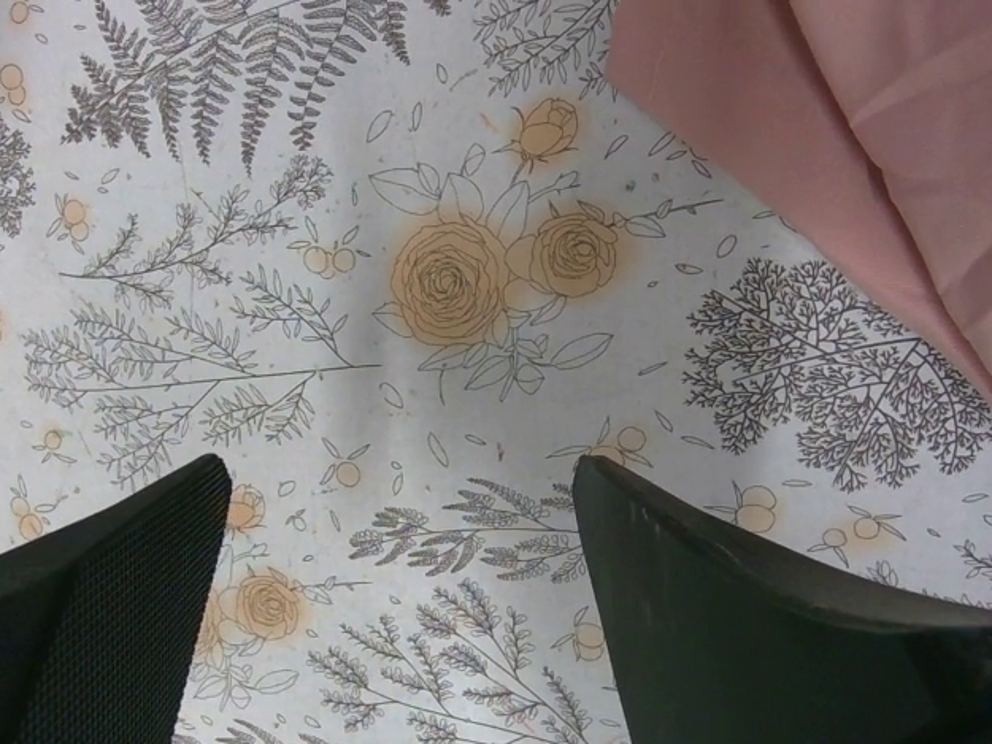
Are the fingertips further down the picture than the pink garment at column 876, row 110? yes
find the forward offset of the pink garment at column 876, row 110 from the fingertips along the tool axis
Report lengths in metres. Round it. 0.07 m
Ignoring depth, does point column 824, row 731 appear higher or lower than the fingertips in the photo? lower
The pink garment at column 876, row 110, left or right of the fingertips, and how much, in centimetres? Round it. right by 11 cm
